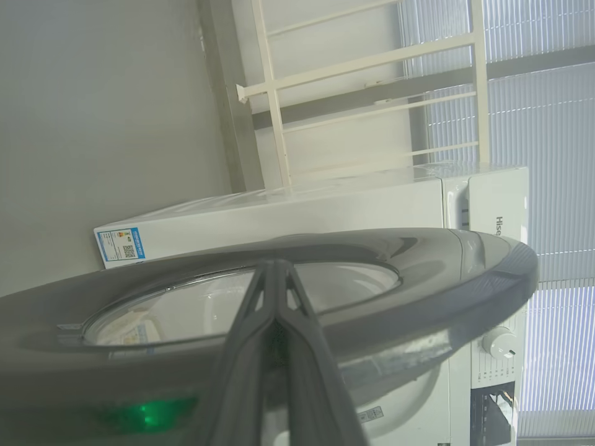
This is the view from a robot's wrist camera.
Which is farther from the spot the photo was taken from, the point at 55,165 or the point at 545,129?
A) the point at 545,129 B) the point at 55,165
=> A
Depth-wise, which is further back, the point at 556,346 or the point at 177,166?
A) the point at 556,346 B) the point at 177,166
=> A
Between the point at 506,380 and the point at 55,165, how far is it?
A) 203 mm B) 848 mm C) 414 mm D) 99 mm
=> B
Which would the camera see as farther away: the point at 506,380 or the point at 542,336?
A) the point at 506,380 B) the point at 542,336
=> B
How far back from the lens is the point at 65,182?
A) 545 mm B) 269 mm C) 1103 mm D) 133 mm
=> A
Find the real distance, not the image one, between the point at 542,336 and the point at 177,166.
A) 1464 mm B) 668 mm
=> A
